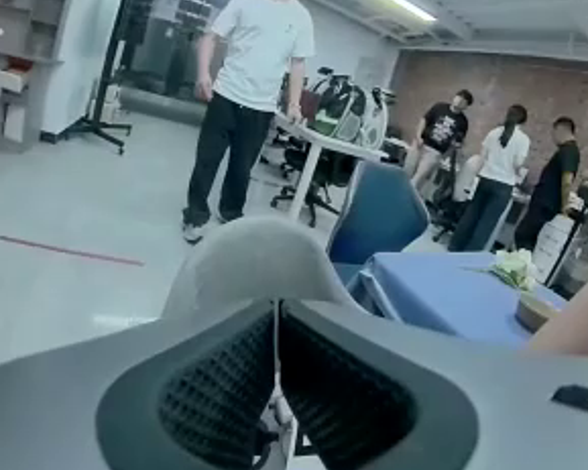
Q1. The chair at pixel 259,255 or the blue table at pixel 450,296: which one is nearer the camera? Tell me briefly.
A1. Closer: the chair

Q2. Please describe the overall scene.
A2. The photo shows an indoor workspace with a pale floor, several chairs and a brick wall in the background. One person stands beside a white table, while three other people are gathered further back on the right. A table with a blue covering and white flowers is on the right, and the dark gripper occupies the foreground.

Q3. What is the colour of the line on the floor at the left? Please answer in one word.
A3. Red

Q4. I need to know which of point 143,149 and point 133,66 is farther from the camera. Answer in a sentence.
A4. My answer is point 133,66.

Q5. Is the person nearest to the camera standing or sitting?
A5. The person nearest to the camera is standing.

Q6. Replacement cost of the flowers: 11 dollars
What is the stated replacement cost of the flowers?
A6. 11 dollars

